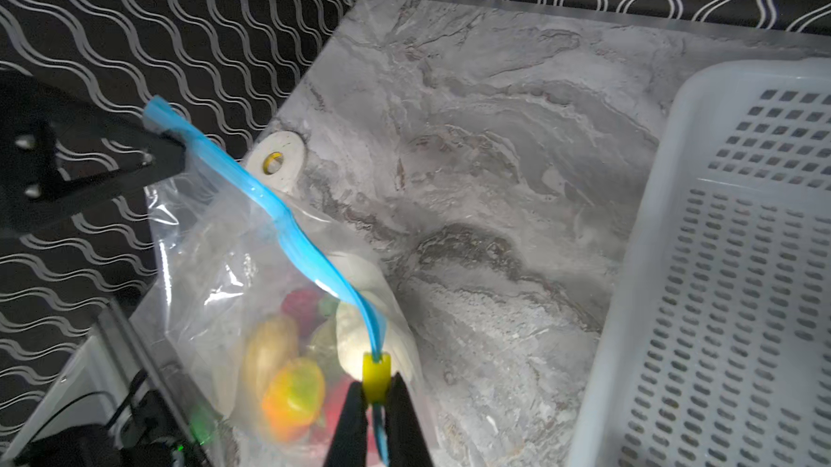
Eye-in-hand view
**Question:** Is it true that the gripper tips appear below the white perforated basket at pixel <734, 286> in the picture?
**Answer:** Yes.

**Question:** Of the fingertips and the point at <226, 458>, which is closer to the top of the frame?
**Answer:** The fingertips are closer to the top edge than the point at <226, 458>.

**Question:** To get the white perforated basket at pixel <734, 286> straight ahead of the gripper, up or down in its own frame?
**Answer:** Move down.

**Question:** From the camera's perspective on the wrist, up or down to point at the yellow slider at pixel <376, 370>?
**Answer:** Move the hand up.

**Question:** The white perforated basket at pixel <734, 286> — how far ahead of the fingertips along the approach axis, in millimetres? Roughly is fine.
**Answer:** About 149 mm.

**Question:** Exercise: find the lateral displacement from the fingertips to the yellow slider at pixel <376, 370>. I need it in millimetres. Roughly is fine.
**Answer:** About 1 mm right, I think.

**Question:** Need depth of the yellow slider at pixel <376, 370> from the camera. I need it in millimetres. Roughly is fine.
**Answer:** It's 90 mm away.

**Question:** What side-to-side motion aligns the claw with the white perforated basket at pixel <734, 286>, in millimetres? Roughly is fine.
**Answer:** That's 305 mm right.

